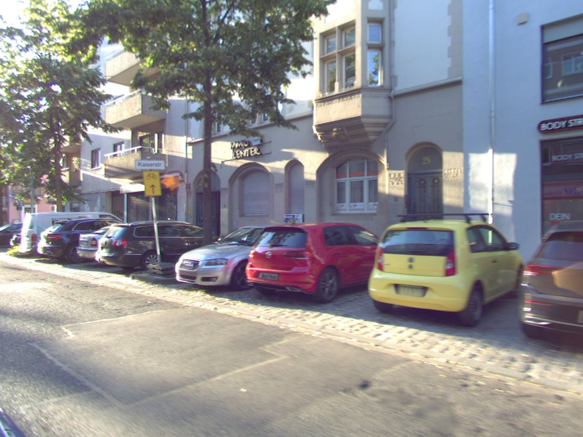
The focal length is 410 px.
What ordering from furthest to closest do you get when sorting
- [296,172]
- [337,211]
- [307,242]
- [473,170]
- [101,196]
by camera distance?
[101,196], [296,172], [337,211], [473,170], [307,242]

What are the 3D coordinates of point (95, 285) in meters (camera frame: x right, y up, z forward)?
(-5.01, -1.67, 10.76)

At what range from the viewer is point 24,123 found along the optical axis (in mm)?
18912

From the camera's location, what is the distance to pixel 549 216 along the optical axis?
396 inches

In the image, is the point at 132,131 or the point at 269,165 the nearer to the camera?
the point at 269,165

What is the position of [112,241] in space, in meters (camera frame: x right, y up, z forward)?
(-5.09, -0.63, 11.89)

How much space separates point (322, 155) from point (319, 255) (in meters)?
8.44

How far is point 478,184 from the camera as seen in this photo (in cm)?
1108

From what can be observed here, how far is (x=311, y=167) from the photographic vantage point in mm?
15439

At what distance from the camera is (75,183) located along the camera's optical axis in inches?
1247

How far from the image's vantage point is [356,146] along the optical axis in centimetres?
1391

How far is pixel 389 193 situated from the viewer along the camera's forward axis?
42.9 feet

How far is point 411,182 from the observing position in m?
12.7

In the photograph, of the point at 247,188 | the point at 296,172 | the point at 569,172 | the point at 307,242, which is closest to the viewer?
the point at 307,242

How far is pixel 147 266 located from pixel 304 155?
7.01m

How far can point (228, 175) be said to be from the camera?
62.6 feet

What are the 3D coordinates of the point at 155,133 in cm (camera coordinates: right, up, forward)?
(-781, 478, 2389)

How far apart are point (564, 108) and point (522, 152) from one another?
1361 millimetres

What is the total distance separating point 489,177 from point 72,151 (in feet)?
107

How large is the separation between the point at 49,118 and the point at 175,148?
6.06 metres

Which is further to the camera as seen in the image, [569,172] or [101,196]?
[101,196]

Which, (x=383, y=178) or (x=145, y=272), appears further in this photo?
(x=383, y=178)

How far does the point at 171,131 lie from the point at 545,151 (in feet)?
60.4
